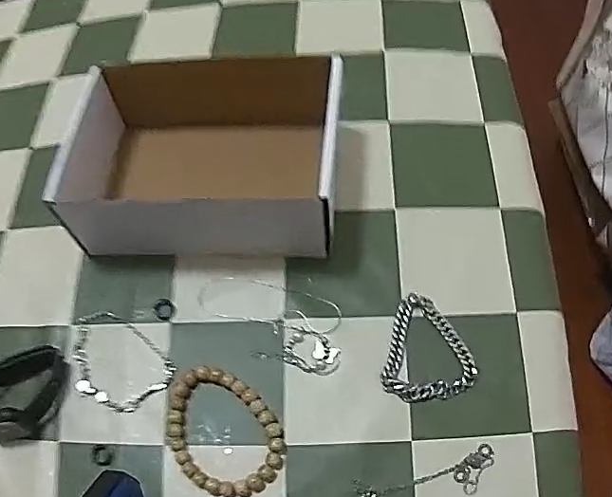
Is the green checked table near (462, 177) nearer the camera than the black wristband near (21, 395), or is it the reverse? black wristband
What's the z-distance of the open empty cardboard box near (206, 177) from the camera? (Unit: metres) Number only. 0.433
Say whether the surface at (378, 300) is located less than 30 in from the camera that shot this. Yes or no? yes
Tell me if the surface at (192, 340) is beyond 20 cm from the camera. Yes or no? yes
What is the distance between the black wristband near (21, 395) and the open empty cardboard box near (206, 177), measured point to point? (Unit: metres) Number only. 0.207
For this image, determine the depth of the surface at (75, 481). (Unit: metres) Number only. 0.336
